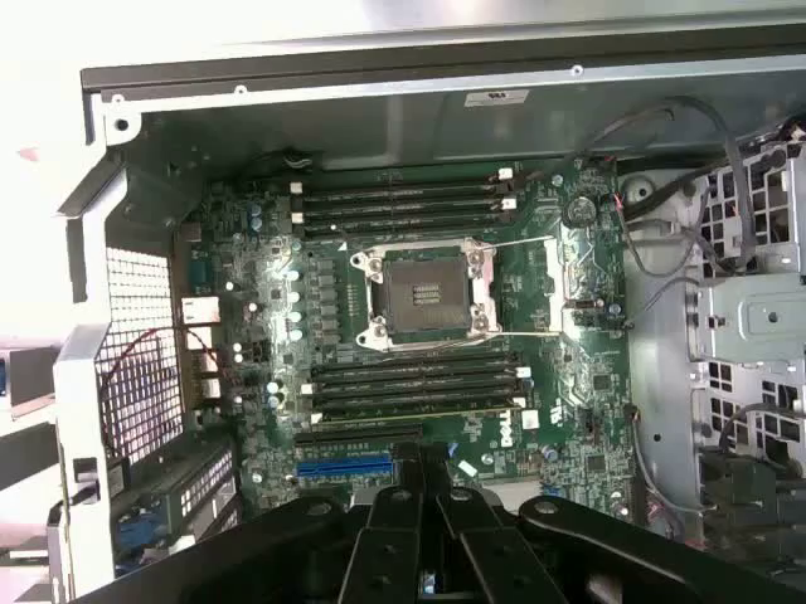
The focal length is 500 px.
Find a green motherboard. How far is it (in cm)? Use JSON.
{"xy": [524, 408], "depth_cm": 35.7}
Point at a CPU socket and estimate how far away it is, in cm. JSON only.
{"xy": [430, 298], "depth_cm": 35.3}
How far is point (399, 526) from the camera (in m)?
0.093
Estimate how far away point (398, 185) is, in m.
0.352
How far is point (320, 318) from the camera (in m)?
0.352
